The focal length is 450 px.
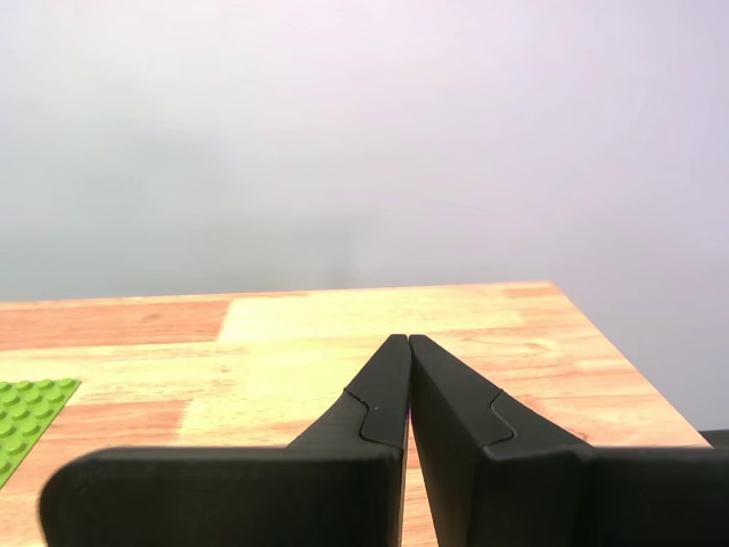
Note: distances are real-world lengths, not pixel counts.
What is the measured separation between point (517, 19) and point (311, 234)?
607 millimetres

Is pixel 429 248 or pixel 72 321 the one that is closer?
pixel 72 321

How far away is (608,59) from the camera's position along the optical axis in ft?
2.987

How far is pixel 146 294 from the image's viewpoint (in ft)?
3.474

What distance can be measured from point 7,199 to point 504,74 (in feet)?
3.517

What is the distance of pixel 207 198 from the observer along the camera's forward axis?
38.54 inches

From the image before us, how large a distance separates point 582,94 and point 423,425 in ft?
3.394

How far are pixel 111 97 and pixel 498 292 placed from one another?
0.841 meters

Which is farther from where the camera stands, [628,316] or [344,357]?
[628,316]

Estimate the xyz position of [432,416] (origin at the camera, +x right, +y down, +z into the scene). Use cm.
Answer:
(1.1, 2.6, 8.2)

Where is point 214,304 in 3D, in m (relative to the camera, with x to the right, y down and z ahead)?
(-0.167, 0.033, 0.477)

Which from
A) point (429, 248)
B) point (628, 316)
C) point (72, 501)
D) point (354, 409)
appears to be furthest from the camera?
point (628, 316)

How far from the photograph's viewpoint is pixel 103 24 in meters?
0.825

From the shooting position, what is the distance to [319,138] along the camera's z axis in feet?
3.091

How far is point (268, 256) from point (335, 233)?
0.548 feet

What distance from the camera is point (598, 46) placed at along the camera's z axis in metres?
0.898

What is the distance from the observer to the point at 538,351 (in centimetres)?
40.2

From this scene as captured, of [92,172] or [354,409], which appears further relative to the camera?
[92,172]

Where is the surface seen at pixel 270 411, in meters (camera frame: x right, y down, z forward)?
(-0.076, 0.104, 0.335)

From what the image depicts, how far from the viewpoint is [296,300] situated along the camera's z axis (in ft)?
1.596

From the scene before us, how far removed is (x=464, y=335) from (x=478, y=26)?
71.1cm

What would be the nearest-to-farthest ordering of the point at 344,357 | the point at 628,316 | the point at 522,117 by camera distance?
1. the point at 344,357
2. the point at 522,117
3. the point at 628,316

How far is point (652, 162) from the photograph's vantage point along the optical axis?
101.1 cm
